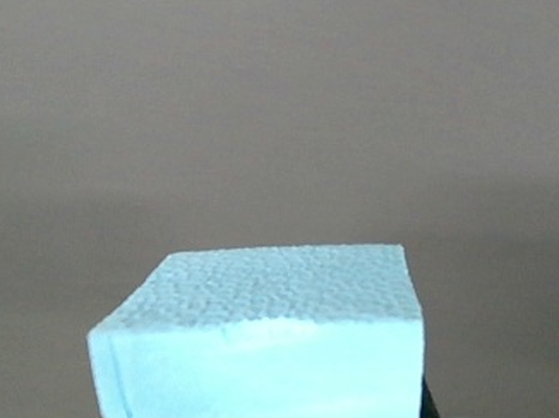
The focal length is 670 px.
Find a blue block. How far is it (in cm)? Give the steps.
Pixel: (259, 370)
Opposite edges: (101, 410), (418, 404)
Size in the image = sqrt((418 - 101)**2 + (410 - 404)**2) = 317 px
Actual size ~ 5.8 cm
Depth = focal length * actual size / size in the image = 670 * 5.8 / 317 = 12.3 cm
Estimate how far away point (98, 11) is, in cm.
36.9
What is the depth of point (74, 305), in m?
0.41
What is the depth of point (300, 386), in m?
0.12
